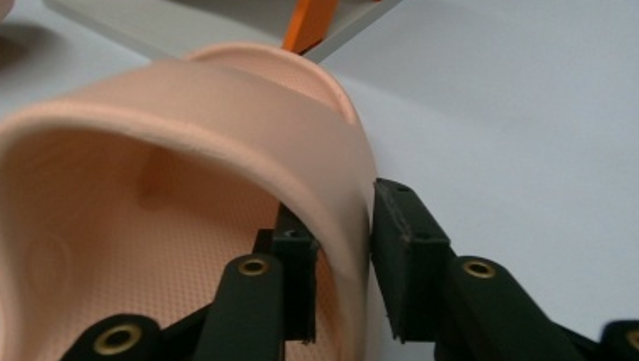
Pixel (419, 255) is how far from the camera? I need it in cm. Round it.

7

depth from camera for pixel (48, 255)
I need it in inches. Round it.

4

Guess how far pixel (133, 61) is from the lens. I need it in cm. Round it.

24

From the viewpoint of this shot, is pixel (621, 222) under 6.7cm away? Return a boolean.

False

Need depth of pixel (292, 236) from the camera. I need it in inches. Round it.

3

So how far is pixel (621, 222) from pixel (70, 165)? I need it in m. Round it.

0.21

